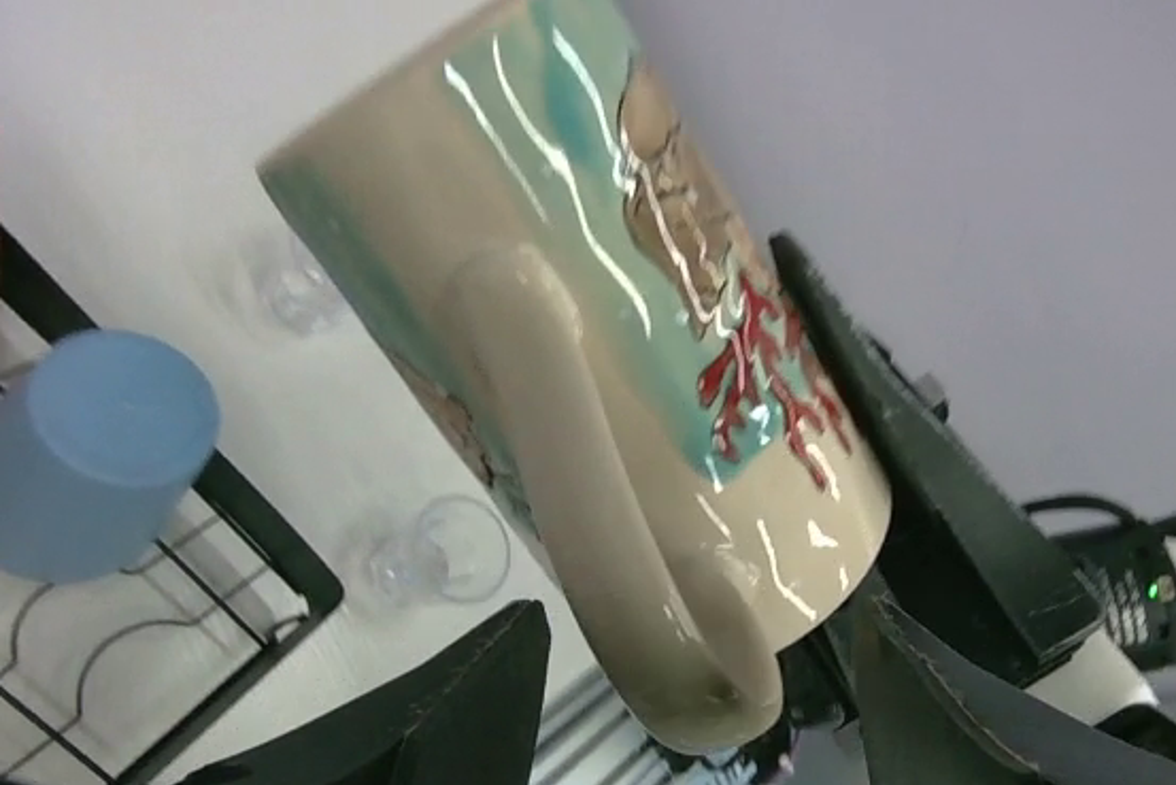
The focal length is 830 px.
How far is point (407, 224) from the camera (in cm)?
13.6
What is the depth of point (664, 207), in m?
0.147
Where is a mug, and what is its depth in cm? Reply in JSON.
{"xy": [513, 205], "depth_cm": 13.6}
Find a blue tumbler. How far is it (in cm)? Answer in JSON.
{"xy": [111, 424], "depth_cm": 29.4}
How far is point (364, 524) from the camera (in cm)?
51.2
